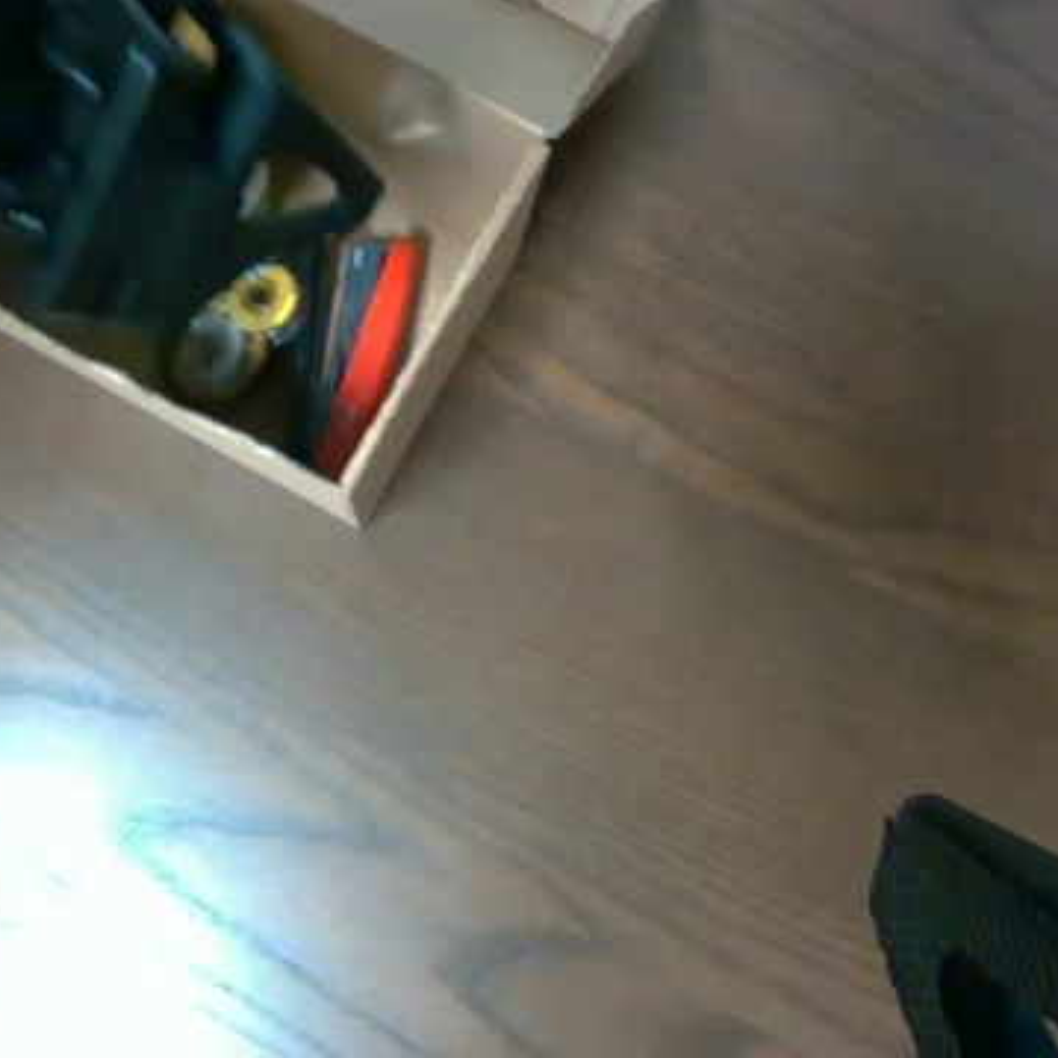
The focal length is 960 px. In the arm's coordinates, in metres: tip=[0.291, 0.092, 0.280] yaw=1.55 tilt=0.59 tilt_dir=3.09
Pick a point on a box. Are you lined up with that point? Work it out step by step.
Box: at (514, 57)
Going straight down, the gripper lands at: (401, 724)
Gap right in the image ≈ 0.037 m
Gap up in the image ≈ 0.239 m
Image right, in the arm's axes = (cos(yaw), sin(yaw)) = (cos(1.55), sin(1.55)) = (0.021, 1.000)
Image up, in the arm's axes = (-sin(yaw), cos(yaw)) = (-1.000, 0.021)
Move = gap right × image right + gap up × image up = 0.037 × (0.021, 1.000) + 0.239 × (-1.000, 0.021) = (-0.238, 0.042) m
Goal = tip + move = (0.291, 0.092) + (-0.238, 0.042) = (0.053, 0.134) m
Distance to move = √((-0.238)² + 0.042²) = 0.242 m
Lined up (within 0.02 m)? 0.242 ≥ 0.02, so no
